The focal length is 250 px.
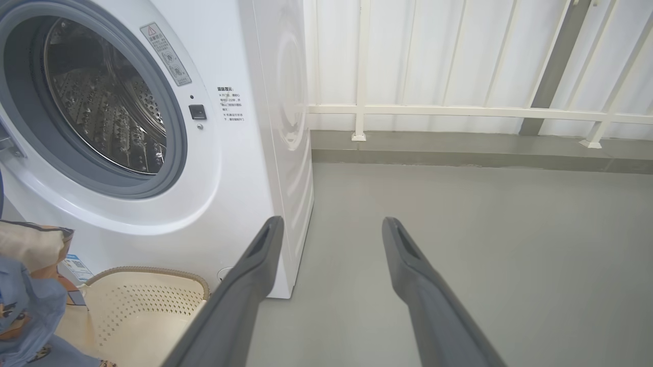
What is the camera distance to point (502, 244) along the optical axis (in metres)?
0.709

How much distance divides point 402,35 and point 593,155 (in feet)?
3.042

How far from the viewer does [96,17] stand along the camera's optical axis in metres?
0.303

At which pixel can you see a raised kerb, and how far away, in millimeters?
(458, 147), 1117 millimeters

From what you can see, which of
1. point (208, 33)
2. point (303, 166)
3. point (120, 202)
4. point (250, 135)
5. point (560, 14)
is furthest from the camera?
point (560, 14)

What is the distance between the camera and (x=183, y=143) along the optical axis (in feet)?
1.303

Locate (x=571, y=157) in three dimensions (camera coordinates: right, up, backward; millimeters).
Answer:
(1010, 110, -991)

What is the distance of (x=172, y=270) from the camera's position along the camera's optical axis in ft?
1.719

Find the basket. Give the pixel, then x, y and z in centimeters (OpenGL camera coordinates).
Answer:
(147, 306), at (-39.7, -27.5, -56.6)

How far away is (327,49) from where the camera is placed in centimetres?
102.1

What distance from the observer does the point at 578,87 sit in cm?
94.8

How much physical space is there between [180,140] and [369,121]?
3.240 ft

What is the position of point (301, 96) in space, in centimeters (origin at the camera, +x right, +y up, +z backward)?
(-5.3, 21.1, -60.7)

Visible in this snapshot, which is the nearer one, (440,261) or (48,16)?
(48,16)

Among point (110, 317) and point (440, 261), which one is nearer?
point (110, 317)

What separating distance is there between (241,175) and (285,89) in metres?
0.188

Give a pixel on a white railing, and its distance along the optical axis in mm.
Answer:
[458, 109], 1048 mm

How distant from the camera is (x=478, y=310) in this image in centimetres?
55.1

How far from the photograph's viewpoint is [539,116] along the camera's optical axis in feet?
3.401

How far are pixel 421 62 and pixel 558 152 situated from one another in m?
0.692
